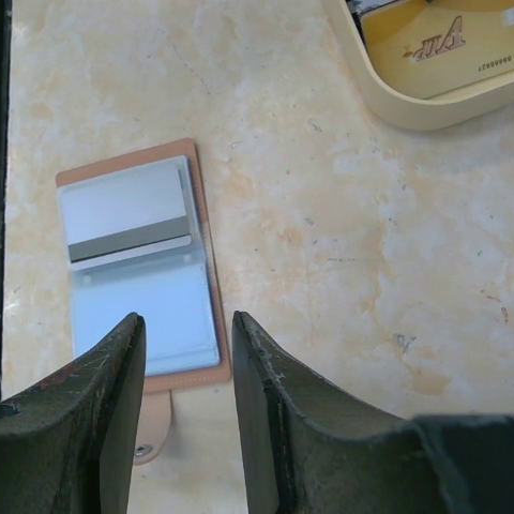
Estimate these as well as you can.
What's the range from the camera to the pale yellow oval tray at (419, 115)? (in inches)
It's about 9.7 inches away.
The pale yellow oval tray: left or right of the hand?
I'm going with right.
